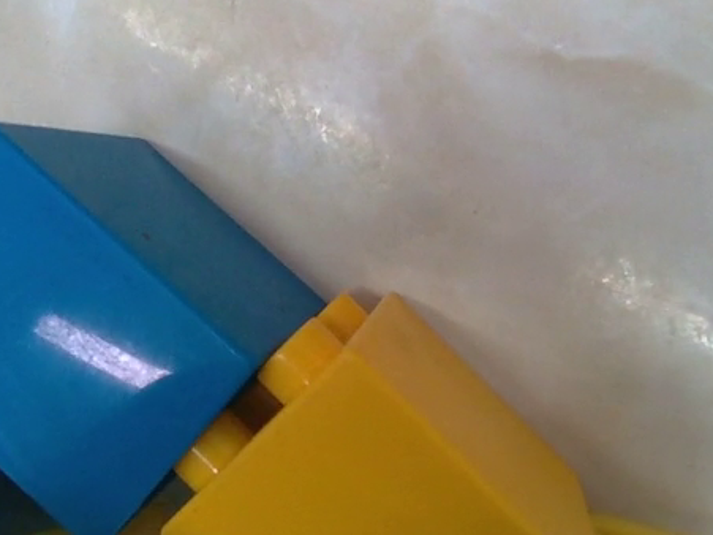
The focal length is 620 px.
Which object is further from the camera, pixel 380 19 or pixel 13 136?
pixel 380 19

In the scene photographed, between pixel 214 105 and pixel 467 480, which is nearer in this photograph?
pixel 467 480

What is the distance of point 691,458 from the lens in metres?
0.086

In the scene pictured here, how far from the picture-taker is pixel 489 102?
0.276 ft

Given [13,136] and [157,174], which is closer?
[13,136]

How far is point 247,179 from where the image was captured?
9.2 centimetres

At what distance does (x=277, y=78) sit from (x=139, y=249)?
3.7 centimetres

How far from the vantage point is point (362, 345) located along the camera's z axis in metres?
0.063

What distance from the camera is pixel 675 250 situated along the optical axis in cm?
8.2

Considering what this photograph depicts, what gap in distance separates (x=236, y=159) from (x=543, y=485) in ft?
0.200

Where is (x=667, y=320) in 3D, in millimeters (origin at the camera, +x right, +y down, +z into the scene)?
(42, 7, 84)

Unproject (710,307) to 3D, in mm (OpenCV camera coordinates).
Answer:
(47, 5, 82)

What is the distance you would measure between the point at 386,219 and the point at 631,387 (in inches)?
1.63

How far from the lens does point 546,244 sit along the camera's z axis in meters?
0.085

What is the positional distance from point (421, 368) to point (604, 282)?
0.100ft

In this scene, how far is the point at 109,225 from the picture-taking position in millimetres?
64

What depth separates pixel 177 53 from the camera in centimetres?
9.1

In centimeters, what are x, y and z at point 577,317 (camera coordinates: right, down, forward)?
(3.1, 0.7, 8.6)

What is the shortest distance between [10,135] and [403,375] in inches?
1.90

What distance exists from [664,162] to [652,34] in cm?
1.6

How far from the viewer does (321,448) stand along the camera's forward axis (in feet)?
0.202
